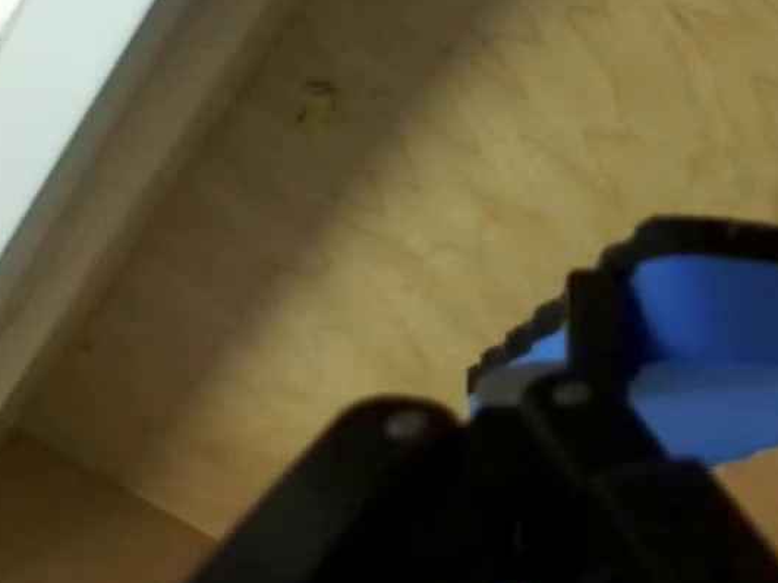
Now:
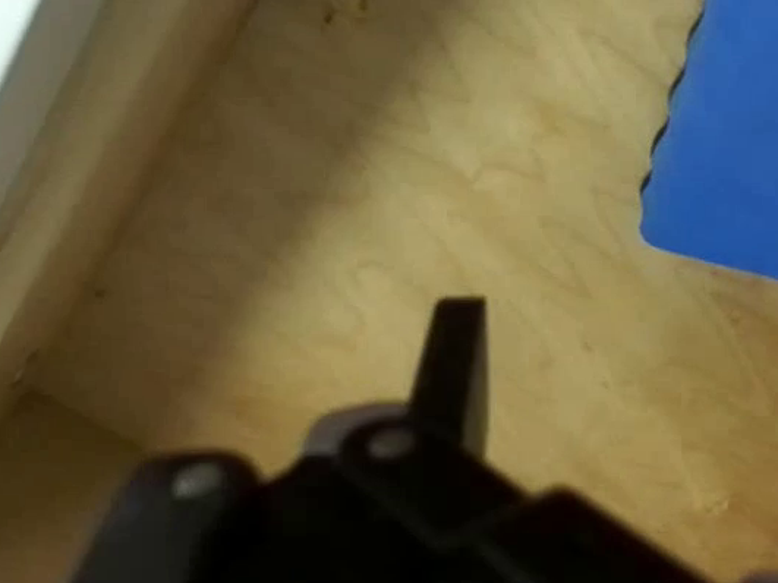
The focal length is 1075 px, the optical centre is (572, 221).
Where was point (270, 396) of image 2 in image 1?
[236, 441]
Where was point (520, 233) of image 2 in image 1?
[465, 306]
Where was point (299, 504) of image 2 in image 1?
on the gripper
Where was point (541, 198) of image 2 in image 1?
[484, 276]
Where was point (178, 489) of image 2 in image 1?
on the gripper
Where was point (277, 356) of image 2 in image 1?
[244, 407]
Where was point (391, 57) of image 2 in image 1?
[355, 152]
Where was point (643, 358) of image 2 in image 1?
hidden
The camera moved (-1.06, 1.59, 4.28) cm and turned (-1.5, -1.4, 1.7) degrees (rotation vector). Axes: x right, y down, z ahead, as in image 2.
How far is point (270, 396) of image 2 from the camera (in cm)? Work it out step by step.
In image 1: (236, 441)
Lens distortion: small
Corrected for the turn = (236, 441) rotated by (1.5, 1.4, -1.7) degrees = (272, 420)
Parallax in y = 420 - 396 = 24 px
Pixels from centre = 420 - 221 = 199 px
Depth = (focal length * move down - pixels from centre * move ahead) / parallax = (1075 * 1.59 - 199 * 4.28) / 24 = (1709.25 - 851.72) / 24 = 857.53 / 24 = 35.7 cm
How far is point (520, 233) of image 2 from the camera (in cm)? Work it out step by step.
In image 1: (465, 306)
Lens distortion: small
Corrected for the turn = (465, 306) rotated by (1.5, 1.4, -1.7) degrees = (494, 280)
Parallax in y = 280 - 233 = 47 px
Pixels from centre = 280 - 221 = 59 px
Depth = (focal length * move down - pixels from centre * move ahead) / parallax = (1075 * 1.59 - 59 * 4.28) / 47 = (1709.25 - 252.52) / 47 = 1456.73 / 47 = 31.0 cm
